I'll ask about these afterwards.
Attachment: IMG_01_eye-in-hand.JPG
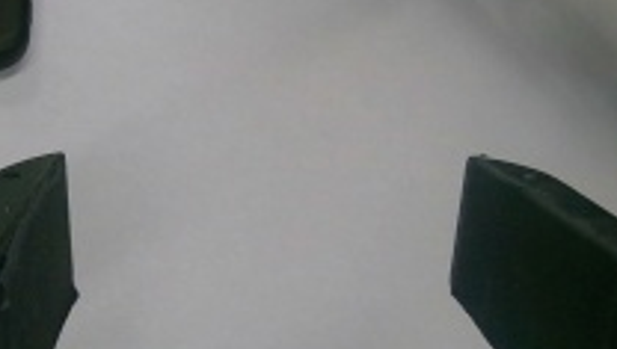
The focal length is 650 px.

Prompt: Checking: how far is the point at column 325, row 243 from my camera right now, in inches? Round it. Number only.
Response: 9

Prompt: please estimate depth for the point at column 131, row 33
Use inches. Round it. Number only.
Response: 8

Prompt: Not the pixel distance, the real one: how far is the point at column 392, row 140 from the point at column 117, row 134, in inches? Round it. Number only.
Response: 5

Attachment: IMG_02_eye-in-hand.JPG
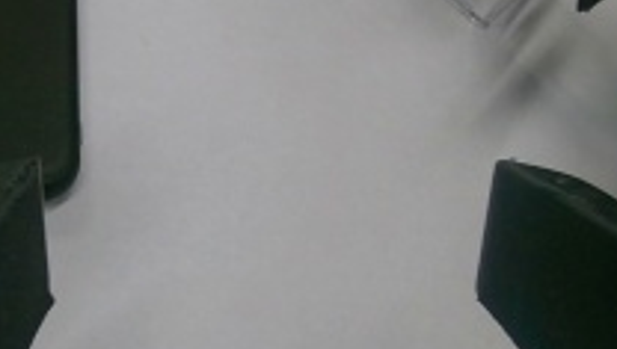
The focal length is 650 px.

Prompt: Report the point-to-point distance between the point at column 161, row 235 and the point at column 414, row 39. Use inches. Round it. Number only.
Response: 7

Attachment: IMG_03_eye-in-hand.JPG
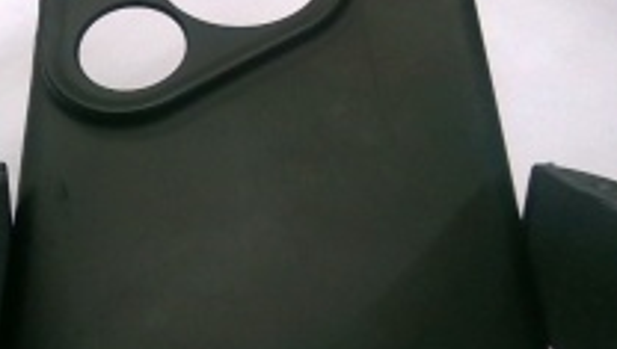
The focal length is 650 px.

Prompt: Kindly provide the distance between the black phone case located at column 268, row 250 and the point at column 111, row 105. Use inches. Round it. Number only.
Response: 1

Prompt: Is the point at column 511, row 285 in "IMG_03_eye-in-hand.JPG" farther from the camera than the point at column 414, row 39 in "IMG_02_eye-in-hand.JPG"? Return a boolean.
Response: False

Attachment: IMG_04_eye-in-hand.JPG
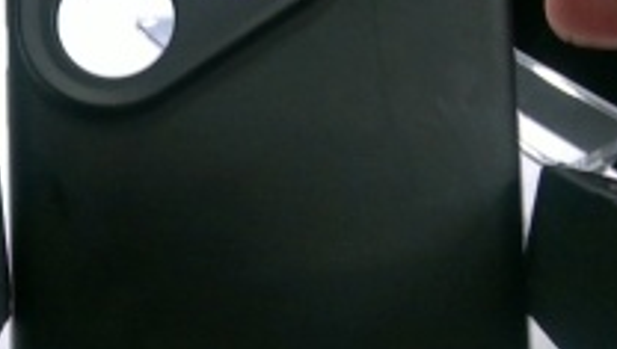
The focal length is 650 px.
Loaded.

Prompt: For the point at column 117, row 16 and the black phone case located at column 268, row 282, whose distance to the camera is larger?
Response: point at column 117, row 16

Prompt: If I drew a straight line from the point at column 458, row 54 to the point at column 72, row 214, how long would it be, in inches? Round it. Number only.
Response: 2

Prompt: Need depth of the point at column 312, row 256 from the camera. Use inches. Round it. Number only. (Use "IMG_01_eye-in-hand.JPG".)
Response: 8

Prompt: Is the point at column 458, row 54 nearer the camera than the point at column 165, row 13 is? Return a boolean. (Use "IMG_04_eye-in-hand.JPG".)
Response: True

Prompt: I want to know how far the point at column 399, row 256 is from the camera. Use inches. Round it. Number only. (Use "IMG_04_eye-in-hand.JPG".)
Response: 4

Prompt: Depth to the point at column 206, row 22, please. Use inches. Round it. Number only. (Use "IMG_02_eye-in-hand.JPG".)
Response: 10

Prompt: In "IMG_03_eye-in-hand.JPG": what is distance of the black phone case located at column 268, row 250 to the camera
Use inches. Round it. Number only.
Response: 3

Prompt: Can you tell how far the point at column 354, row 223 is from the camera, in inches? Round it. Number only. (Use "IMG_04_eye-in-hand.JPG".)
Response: 4

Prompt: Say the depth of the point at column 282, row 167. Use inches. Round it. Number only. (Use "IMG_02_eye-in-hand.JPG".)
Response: 9

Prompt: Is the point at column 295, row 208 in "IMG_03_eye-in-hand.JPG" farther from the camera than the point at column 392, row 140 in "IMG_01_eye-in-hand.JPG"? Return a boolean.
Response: False

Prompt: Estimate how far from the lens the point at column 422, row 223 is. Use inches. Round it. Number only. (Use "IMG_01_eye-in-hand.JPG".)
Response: 10

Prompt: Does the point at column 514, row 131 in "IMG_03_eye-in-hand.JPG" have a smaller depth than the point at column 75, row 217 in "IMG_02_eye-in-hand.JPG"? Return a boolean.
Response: False

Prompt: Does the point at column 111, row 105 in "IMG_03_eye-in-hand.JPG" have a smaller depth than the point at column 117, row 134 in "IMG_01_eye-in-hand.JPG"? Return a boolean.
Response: True

